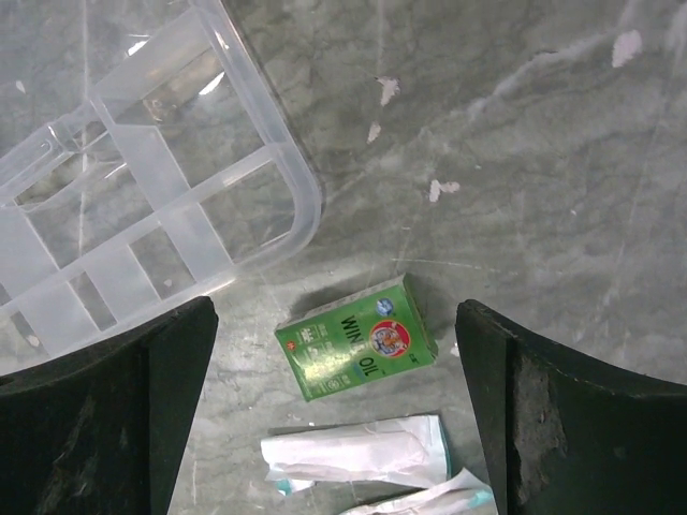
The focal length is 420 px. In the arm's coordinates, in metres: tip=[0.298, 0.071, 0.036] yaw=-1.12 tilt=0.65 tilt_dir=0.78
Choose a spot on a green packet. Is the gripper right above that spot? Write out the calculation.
Green packet: pixel (368, 337)
Going straight down, the gripper lands at: (360, 277)
Offset right in the image ≈ 0.008 m
Offset up in the image ≈ -0.016 m
Image right, in the arm's axes = (cos(yaw), sin(yaw)) = (cos(-1.12), sin(-1.12)) = (0.436, -0.900)
Image up, in the arm's axes = (-sin(yaw), cos(yaw)) = (0.900, 0.436)
Move = offset right * image right + offset up * image up = 0.008 * (0.436, -0.900) + (-0.016) * (0.900, 0.436) = (-0.011, -0.014) m
New position = tip + move = (0.298, 0.071) + (-0.011, -0.014) = (0.287, 0.057) m
Distance to move = sqrt((-0.011)^2 + (-0.014)^2) = 0.018 m
Lined up (within 0.02 m)? 0.018 < 0.02, so yes
